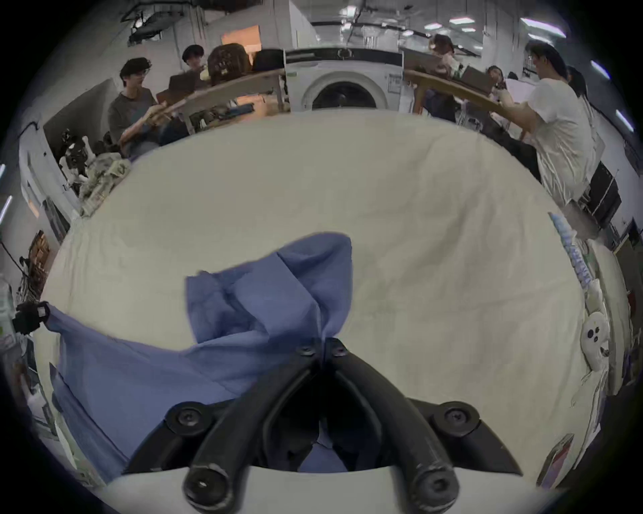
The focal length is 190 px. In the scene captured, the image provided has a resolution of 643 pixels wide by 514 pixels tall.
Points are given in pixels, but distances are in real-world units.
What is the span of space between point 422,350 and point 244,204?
0.833 ft

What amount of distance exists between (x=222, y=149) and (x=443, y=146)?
0.512 m

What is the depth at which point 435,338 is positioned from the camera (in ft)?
0.425

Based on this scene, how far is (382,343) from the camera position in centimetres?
13.3

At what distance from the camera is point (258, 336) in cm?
11.7

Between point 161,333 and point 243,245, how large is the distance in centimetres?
13.3

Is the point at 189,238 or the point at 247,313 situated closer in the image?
the point at 247,313

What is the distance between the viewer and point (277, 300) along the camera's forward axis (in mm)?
127

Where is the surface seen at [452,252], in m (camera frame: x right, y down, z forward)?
(0.139, -0.005, 0.171)

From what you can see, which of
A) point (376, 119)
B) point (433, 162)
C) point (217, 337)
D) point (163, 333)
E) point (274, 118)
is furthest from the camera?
point (274, 118)

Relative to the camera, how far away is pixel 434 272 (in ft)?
0.528

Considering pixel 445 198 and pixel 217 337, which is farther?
pixel 445 198

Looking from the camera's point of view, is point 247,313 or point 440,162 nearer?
point 247,313

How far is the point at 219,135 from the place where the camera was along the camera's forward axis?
465 mm

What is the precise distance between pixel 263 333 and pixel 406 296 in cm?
11.9

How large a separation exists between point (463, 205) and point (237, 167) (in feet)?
1.207

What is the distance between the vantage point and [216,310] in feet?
0.418

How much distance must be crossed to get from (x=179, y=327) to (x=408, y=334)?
0.209m

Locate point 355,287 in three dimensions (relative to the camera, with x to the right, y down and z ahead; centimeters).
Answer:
(2.9, 2.6, 16.0)

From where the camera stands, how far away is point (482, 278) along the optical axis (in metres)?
0.152

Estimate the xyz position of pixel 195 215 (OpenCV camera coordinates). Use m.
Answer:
(-0.181, -0.059, 0.230)

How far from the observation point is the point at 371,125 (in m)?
0.385

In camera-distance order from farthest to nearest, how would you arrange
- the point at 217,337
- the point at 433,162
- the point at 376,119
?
1. the point at 376,119
2. the point at 433,162
3. the point at 217,337
